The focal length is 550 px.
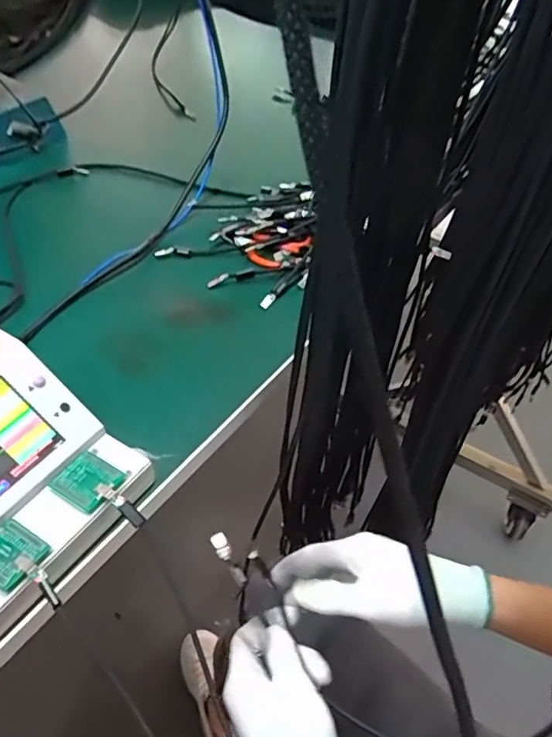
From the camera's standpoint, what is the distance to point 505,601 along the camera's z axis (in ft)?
1.221

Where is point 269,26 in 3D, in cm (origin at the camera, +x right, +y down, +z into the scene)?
(-1.6, -59.0, 115.6)

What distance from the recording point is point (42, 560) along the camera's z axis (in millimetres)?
334

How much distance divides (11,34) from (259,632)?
1080 millimetres

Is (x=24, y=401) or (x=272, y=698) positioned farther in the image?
(x=24, y=401)

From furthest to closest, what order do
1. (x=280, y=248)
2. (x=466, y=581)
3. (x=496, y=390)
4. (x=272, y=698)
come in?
(x=496, y=390), (x=280, y=248), (x=466, y=581), (x=272, y=698)

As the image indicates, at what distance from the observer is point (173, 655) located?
1.033 metres

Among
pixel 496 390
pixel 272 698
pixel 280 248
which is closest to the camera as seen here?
pixel 272 698

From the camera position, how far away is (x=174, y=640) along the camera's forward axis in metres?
1.053

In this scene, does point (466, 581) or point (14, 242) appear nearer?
point (466, 581)

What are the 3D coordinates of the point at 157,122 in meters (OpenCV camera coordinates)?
(-0.229, -0.440, 1.163)

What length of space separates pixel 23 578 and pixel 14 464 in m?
0.085

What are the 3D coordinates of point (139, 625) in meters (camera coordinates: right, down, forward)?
(-0.284, 0.537, 1.041)

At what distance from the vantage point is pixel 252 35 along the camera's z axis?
119.7 cm

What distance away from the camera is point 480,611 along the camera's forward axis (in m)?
0.346

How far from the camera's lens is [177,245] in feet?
2.085

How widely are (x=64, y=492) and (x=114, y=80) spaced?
0.952 metres

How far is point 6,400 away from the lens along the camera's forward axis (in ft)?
1.270

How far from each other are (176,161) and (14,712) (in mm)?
1090

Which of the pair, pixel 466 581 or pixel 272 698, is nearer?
pixel 272 698

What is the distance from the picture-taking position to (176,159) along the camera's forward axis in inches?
48.08

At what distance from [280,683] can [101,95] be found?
1105 millimetres

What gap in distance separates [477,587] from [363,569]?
0.079 m
